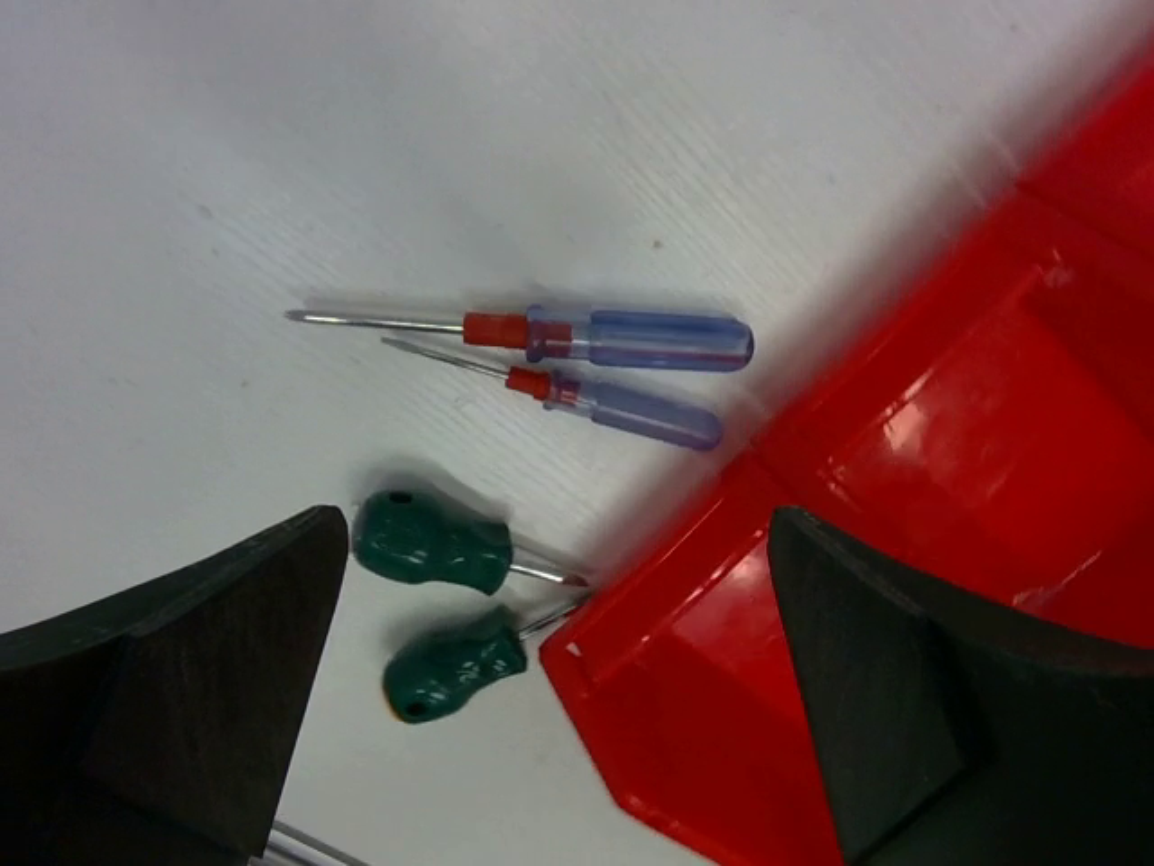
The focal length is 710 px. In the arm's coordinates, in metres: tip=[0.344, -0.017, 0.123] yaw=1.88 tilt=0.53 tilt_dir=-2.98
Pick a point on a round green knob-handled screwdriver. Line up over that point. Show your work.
Round green knob-handled screwdriver: at (415, 536)
Going straight down, the gripper lands at: (541, 377)
Error right in the image ≈ -0.047 m
Error up in the image ≈ -0.053 m
Image right, in the arm's axes = (cos(yaw), sin(yaw)) = (cos(1.88), sin(1.88)) = (-0.304, 0.953)
Image up, in the arm's axes = (-sin(yaw), cos(yaw)) = (-0.953, -0.304)
Move = error right × image right + error up × image up = -0.047 × (-0.304, 0.953) + (-0.053) × (-0.953, -0.304) = (0.065, -0.029) m
Target = tip + move = (0.344, -0.017) + (0.065, -0.029) = (0.409, -0.046) m
Distance to move = √(0.065² + (-0.029)²) = 0.071 m
Lined up before the move (within 0.02 m)? 0.071 ≥ 0.02, so no
